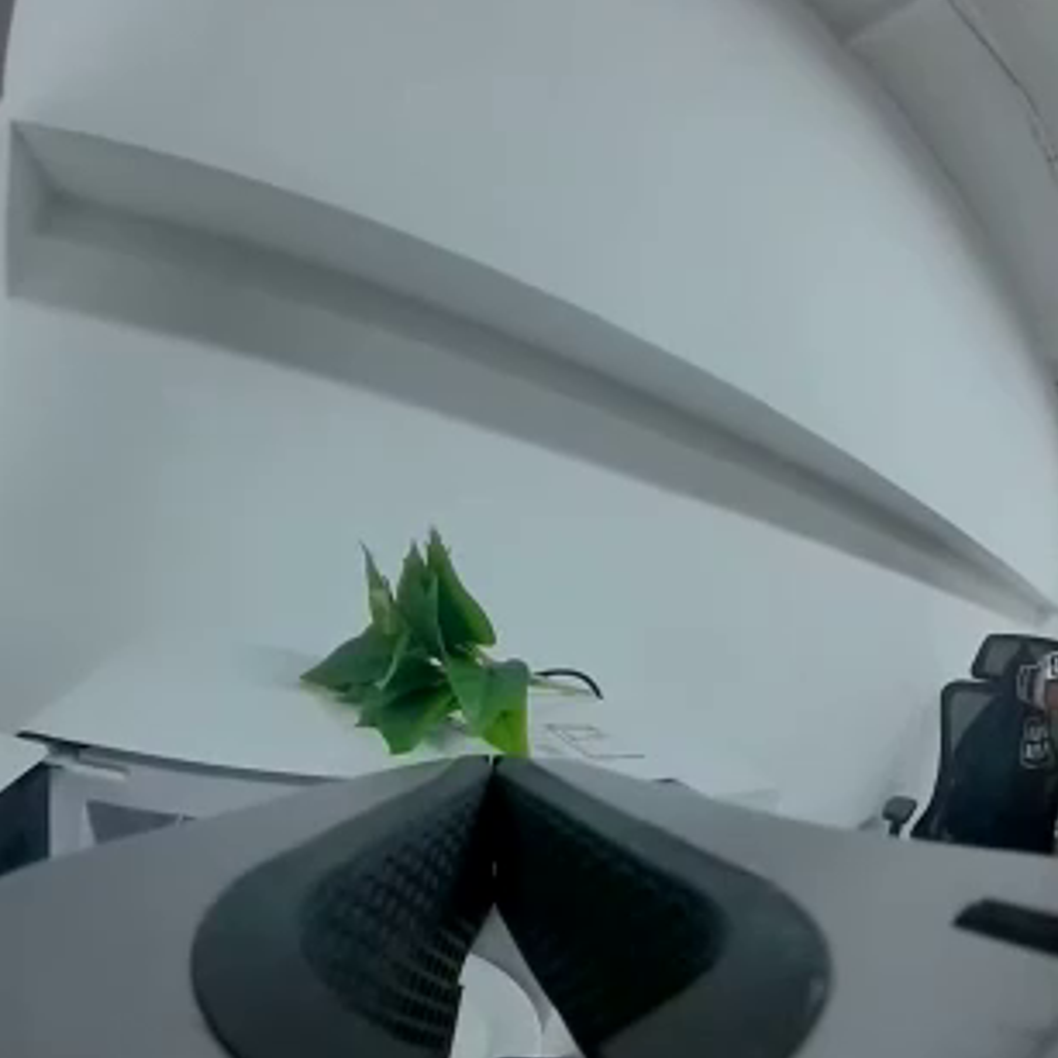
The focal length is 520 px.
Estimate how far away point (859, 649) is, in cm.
127.7
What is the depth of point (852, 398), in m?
0.974
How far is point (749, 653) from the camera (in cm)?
104.7
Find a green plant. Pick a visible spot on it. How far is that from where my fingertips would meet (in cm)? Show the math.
Where the fingertips would meet: at (530, 747), depth ~ 11.0 cm
Green plant: at (418, 666), depth ~ 31.0 cm
Ahead = object depth - fingertip depth = 31.0 - 11.0 = 20.0 cm
Right of the fingertips ~ -5.5 cm
Down from the fingertips ~ 4.4 cm
Straight-line distance = sqrt(ahead**2 + right**2 + down**2) = sqrt(20.0**2 + (-5.5)**2 + 4.4**2) = 21.2 cm
